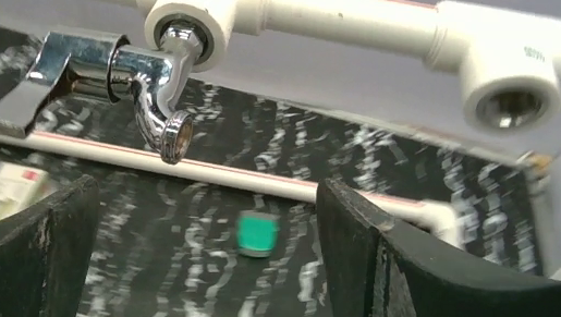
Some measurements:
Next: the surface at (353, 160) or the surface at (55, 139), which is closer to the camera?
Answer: surface at (55, 139)
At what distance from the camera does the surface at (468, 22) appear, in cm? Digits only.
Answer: 21.4
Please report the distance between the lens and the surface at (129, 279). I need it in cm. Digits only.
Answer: 52.0
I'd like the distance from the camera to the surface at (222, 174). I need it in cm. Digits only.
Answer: 62.1
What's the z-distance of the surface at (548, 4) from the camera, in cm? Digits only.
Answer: 61.8
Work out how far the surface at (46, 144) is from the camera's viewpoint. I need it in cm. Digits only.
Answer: 60.1
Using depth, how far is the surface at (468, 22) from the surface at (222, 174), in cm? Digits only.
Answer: 44.5
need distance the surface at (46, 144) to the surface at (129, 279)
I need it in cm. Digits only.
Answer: 22.5
